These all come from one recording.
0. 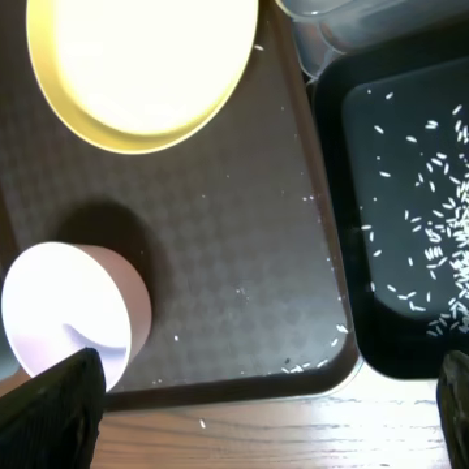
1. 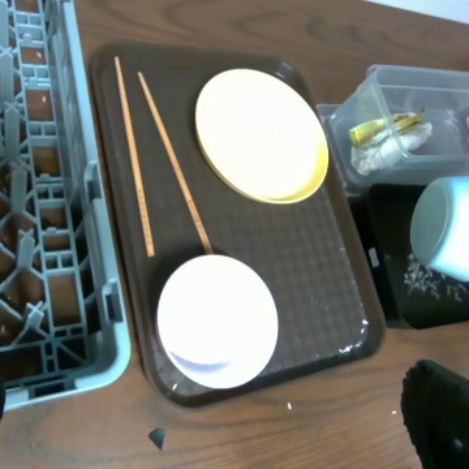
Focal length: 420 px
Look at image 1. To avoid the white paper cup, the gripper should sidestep left.
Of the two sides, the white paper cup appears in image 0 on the left.
